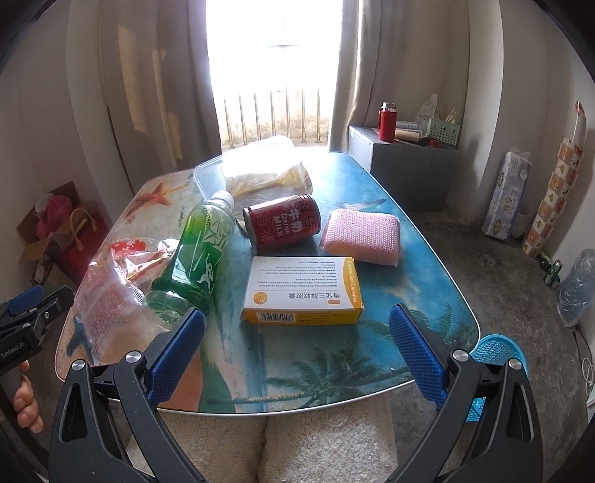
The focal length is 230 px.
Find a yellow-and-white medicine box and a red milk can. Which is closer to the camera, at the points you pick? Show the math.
Yellow-and-white medicine box: pixel (303, 290), depth ≈ 22.8 cm
Red milk can: pixel (285, 223), depth ≈ 27.9 cm
Compare the depths: 22.8 < 27.9
Closer: yellow-and-white medicine box
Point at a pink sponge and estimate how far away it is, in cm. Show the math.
Position in the image: (363, 236)
Opposite edges: (323, 228), (400, 242)
Apparent size = √((400 - 323)² + (242 - 228)²) = 78 px
True size ≈ 10.7 cm
Distance = focal length × true size / apparent size = 230 × 10.7 / 78 = 31.6 cm
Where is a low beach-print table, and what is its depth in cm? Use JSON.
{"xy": [372, 357], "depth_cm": 20.0}
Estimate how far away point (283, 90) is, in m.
1.78
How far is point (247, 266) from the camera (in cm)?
29.7
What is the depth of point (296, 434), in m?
0.16
